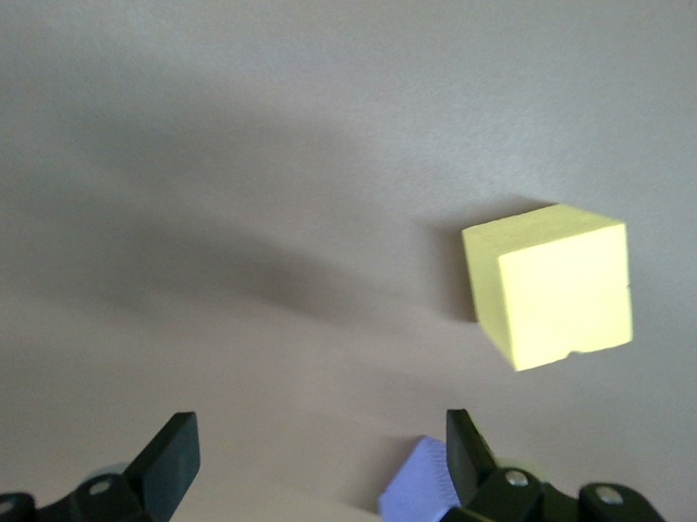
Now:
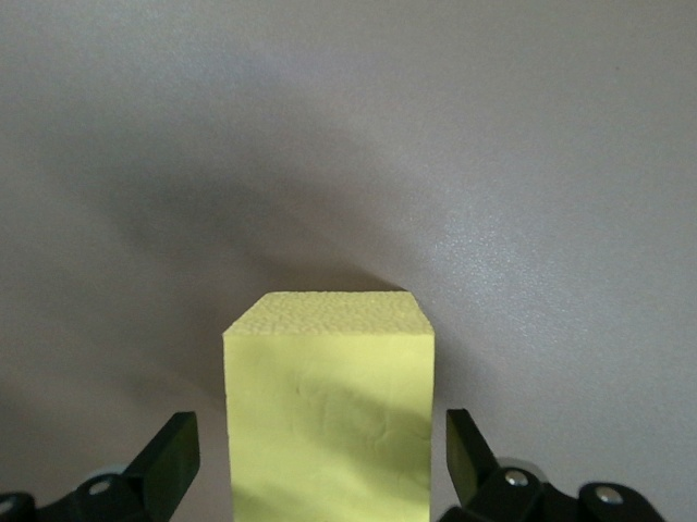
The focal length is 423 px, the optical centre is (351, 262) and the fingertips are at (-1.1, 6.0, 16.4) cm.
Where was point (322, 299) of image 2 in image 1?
[512, 223]
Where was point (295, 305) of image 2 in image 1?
[502, 230]
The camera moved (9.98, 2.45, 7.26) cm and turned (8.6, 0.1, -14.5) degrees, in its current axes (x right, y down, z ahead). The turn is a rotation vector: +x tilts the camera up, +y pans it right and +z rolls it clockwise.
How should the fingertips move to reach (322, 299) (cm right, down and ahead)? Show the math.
In image 1: (512, 223)
Lens distortion: small
Without the rotation = (512, 223) rotated by (-8.6, -0.1, 14.5) degrees = (509, 328)
Shift in x = 509 - 322 = 187 px
Pixels from centre = 509 - 351 = 158 px
Depth = (focal length * move right - pixels from centre * move ahead) / shift = (423 * 9.98 - 158 * 7.26) / 187 = (4221.54 - 1147.08) / 187 = 3074.46 / 187 = 16.4 cm
Right of the camera = (x - centre x) * depth / focal length = (322 - 351) * 16.4 / 423 = -1.1 cm
Down from the camera = (y - centre y) * depth / focal length = (299 - 262) * 16.4 / 423 = 1.4 cm
From the fingertips = (right, down, depth) - fingertips = (-1.1, 1.4, 16.4) - (-1.1, 6.0, 16.4) = (0.0, -4.6, 0.0) cm
Would the fingertips close on that exact spot? no
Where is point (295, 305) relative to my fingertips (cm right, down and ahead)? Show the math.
In image 1: (502, 230)
Lens distortion: small
Without the rotation = (502, 230) rotated by (-8.6, -0.1, 14.5) degrees = (497, 332)
Shift in x = 497 - 295 = 202 px
Pixels from centre = 497 - 351 = 146 px
Depth = (focal length * move right - pixels from centre * move ahead) / shift = (423 * 9.98 - 146 * 7.26) / 202 = (4221.54 - 1059.96) / 202 = 3161.58 / 202 = 15.7 cm
Right of the camera = (x - centre x) * depth / focal length = (295 - 351) * 15.7 / 423 = -2.1 cm
Down from the camera = (y - centre y) * depth / focal length = (305 - 262) * 15.7 / 423 = 1.6 cm
From the fingertips = (right, down, depth) - fingertips = (-2.1, 1.6, 15.7) - (-1.1, 6.0, 16.4) = (-1.0, -4.4, -0.7) cm
Would the fingertips close on that exact spot? no
